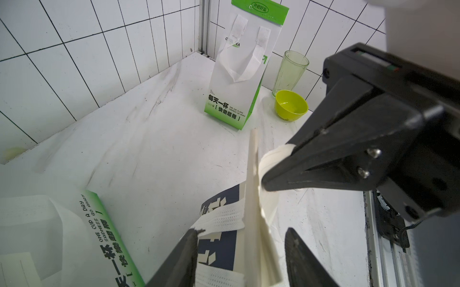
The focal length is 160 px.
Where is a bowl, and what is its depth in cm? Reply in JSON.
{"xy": [293, 103], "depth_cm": 56.3}
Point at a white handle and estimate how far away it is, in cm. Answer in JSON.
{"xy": [240, 23], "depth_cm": 35.0}
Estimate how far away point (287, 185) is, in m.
0.110
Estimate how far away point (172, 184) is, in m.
0.332
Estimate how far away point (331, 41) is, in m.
0.516
